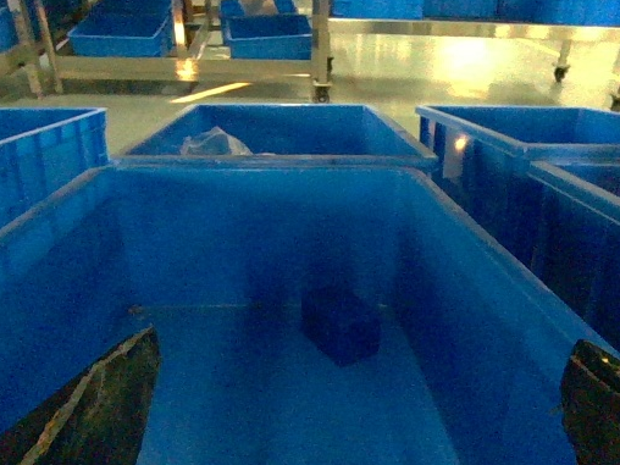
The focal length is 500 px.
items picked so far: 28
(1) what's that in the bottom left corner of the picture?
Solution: a dark gripper finger
(2) please estimate depth for the surface at x=118, y=363
Use cm. No need to be exact.
Solution: About 9 centimetres from the camera.
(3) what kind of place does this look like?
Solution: it looks like an indoor warehouse or workspace with metal racks on wheels.
(4) Find the depth of the surface at x=201, y=147. Use cm. No need to be exact.
Solution: About 75 centimetres.
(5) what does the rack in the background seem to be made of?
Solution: metal
(6) How far is the surface at x=427, y=230 from me, looking through this camera? Use cm. No need to be exact.
Solution: Looks like 42 centimetres.
(7) The large blue bin seen at x=283, y=430 further away than the small blue block seen at x=341, y=320? Return a boolean.
Solution: False
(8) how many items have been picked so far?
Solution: 28 items
